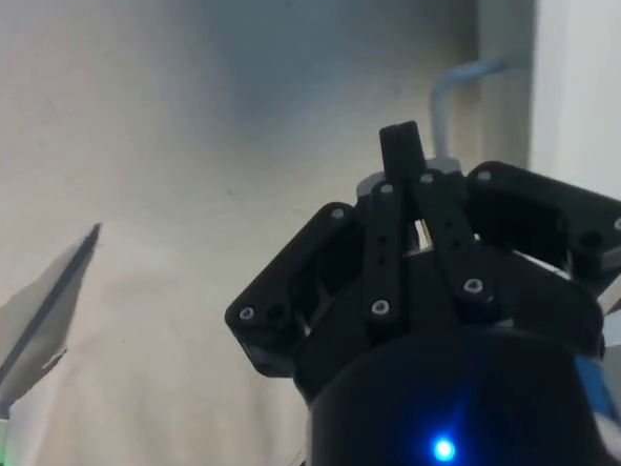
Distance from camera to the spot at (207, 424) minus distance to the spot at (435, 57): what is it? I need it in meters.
The spot at (207, 424) is 0.176 metres farther back.
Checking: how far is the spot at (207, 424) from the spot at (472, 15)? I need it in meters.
About 0.494 metres.
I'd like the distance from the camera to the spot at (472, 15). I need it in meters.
Depth: 0.520 metres.
